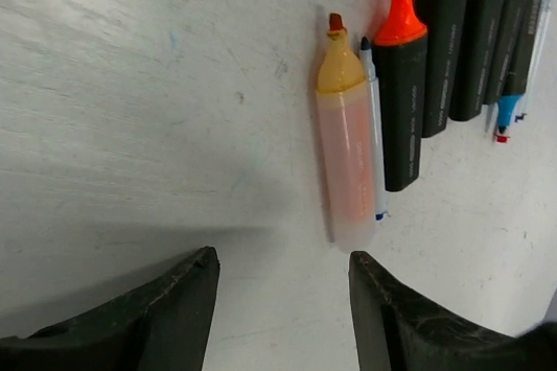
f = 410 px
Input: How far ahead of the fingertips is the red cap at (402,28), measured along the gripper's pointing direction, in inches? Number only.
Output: 3.2
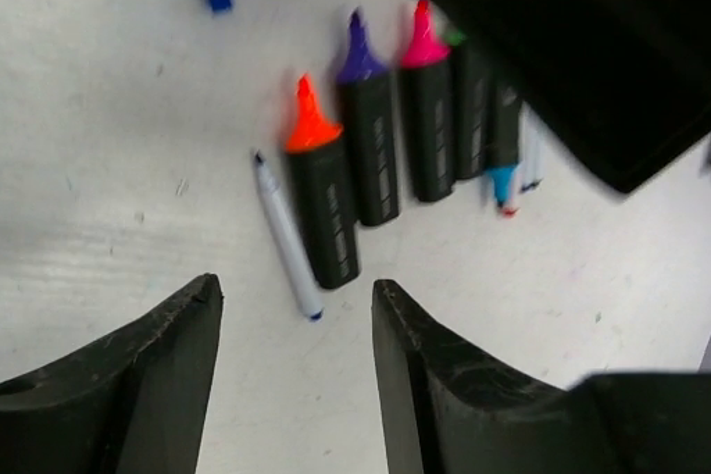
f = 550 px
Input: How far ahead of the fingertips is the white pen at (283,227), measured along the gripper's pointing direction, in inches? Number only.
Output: 3.0
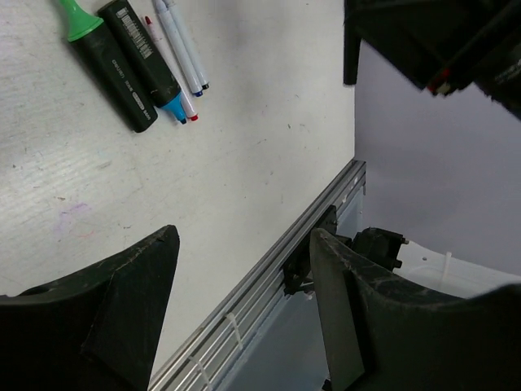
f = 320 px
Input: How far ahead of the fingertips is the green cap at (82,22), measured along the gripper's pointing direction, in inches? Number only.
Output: 4.7
